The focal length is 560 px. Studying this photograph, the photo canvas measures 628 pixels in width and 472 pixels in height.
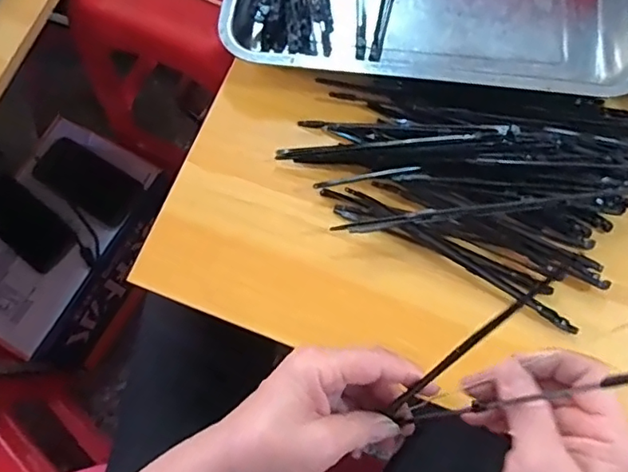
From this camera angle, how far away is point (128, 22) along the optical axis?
63.3 centimetres

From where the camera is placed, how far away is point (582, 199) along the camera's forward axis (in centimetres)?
42.6

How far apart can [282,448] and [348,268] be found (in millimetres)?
161

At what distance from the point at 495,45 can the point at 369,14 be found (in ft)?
0.375

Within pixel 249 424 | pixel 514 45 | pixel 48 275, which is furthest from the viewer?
pixel 48 275

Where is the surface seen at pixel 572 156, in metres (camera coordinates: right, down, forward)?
(0.194, -0.060, 0.428)

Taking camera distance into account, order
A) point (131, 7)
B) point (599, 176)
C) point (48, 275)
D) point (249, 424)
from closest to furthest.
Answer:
point (249, 424) < point (599, 176) < point (131, 7) < point (48, 275)

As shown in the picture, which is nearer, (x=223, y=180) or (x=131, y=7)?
(x=223, y=180)

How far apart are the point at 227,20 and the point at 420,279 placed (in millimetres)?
267

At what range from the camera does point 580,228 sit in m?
0.432

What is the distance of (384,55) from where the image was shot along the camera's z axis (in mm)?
494

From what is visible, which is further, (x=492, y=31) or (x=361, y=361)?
(x=492, y=31)

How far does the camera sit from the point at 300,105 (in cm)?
48.2

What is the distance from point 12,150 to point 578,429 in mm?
965

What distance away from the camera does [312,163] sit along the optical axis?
46.4cm

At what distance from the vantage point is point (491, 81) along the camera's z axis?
45.0cm

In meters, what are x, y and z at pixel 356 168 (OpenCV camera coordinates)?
(0.034, -0.056, 0.460)

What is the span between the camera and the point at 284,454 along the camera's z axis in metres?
0.322

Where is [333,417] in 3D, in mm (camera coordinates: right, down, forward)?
(11, 108, 337)

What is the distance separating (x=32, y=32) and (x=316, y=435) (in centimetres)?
49.8

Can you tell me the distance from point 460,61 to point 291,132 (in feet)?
0.531

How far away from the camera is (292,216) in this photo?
0.451 meters
